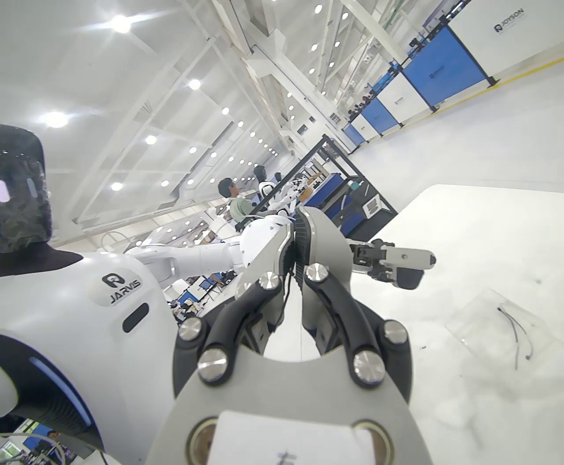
> Give me the range from the camera to the surface at column 487, row 296. In m, please. A rough figure will do.
0.3 metres
> Give me the range from the camera to the surface at column 221, row 227. In m, please. A rough figure will do.
5.9 metres
> Give me the range from the camera to the surface at column 212, row 188. In m, please. A rough figure will do.
6.6 metres
> Give me the range from the camera to the surface at column 124, row 61. In m, please. A rough figure will do.
2.7 metres
> Give me the range from the camera to the surface at column 309, row 94. In m, please. A rough figure will do.
4.5 metres
> Give me the range from the camera to the surface at column 426, row 197. In m, please. A rough figure will do.
0.7 metres
> How far is the surface at column 348, row 140 from me, looking through this camera, in m? A rough figure will do.
5.7 metres
